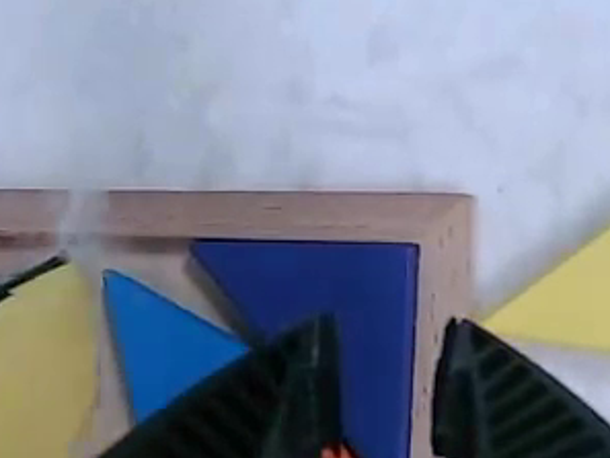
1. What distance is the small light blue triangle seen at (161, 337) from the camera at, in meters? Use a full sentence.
The range from the camera to the small light blue triangle seen at (161, 337) is 0.192 meters.
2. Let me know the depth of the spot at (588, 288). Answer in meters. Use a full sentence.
The camera is separated from the spot at (588, 288) by 0.170 meters.
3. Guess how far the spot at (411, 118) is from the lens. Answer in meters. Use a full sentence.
The depth of the spot at (411, 118) is 0.193 meters.
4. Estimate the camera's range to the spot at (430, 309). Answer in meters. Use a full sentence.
Measured from the camera, the spot at (430, 309) is 0.179 meters away.
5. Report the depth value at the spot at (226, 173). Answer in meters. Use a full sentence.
The z-distance from the camera to the spot at (226, 173) is 0.205 meters.
